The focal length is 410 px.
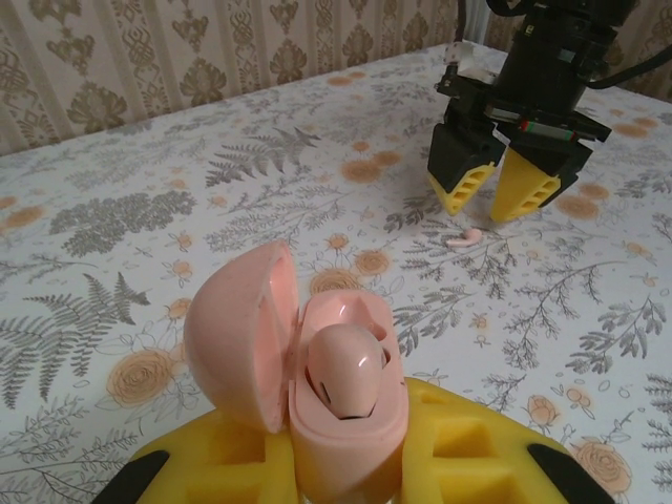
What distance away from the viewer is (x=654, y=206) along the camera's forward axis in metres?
0.403

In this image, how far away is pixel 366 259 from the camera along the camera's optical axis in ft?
1.134

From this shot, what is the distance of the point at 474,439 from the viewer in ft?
0.229

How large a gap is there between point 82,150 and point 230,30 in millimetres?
253

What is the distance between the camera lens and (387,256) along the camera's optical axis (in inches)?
13.70

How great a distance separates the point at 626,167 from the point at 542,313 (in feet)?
0.889

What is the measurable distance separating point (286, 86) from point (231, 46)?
9.6cm

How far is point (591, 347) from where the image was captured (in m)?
0.281

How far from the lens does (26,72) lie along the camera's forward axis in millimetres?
449

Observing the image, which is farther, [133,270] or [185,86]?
[185,86]

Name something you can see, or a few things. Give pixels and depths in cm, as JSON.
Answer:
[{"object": "pink case", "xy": [239, 334], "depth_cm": 6.3}]

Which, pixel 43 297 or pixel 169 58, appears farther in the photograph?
pixel 169 58

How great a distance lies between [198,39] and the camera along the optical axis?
1.769 feet

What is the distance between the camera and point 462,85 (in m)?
0.289

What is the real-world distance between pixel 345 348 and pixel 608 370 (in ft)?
0.905

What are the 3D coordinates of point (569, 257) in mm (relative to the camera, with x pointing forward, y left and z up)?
(347, -197, -4)

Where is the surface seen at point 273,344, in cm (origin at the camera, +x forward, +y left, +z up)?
(7.2, 1.2, -1.6)

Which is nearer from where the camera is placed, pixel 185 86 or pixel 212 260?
pixel 212 260
